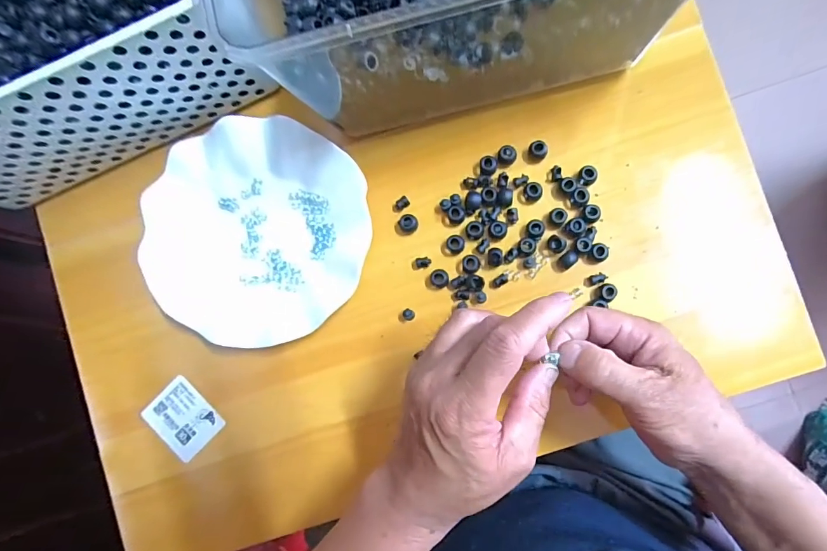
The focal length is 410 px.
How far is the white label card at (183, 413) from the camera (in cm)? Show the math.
Endpoints: (156, 395), (206, 445)
Actual span ≈ 6.1 cm
Span in pixels = √((206 - 156)² + (445 - 395)²) = 71 px
Distance = focal length · actual span / span in pixels = 410 · 6.1 / 71 = 35.2 cm
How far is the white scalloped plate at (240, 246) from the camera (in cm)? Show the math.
Endpoints: (141, 236), (372, 234)
Actual span ≈ 19.0 cm
Span in pixels = √((372 - 141)² + (236 - 234)²) = 231 px
Distance = focal length · actual span / span in pixels = 410 · 19.0 / 231 = 33.7 cm
